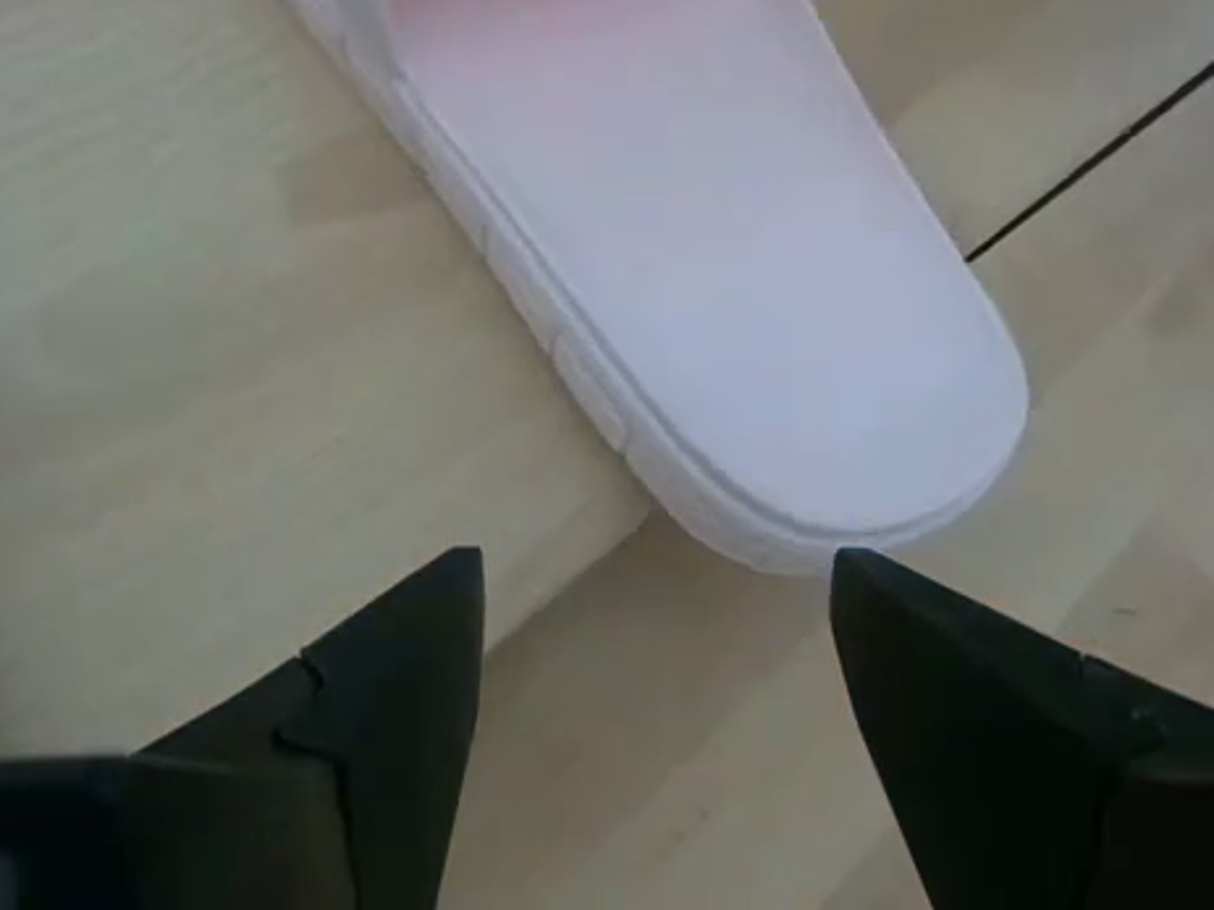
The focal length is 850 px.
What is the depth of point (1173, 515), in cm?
26.1
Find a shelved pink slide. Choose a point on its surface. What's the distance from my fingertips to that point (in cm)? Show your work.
Where the fingertips would meet: pixel (670, 594), depth ≈ 11.0 cm
Shelved pink slide: pixel (617, 100), depth ≈ 16.3 cm
Forward = object depth - fingertip depth = 16.3 - 11.0 = 5.3 cm
Right of the fingertips ≈ -0.5 cm
Down from the fingertips ≈ -8.5 cm
Straight-line distance = √(forward² + right² + down²) = √(5.3² + (-0.5)² + (-8.5)²) = 10.0 cm
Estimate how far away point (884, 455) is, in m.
0.150
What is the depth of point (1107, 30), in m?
0.320
